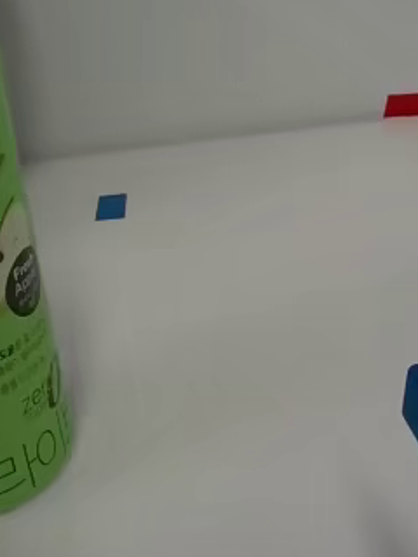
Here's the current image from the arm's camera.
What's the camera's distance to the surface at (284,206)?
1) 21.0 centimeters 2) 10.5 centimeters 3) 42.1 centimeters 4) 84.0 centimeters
3) 42.1 centimeters
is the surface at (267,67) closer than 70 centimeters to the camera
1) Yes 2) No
1) Yes
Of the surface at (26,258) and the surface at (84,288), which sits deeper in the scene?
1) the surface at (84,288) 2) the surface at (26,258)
1) the surface at (84,288)
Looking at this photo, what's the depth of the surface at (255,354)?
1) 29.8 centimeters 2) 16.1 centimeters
1) 29.8 centimeters
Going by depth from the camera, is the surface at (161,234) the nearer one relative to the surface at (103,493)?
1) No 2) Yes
1) No
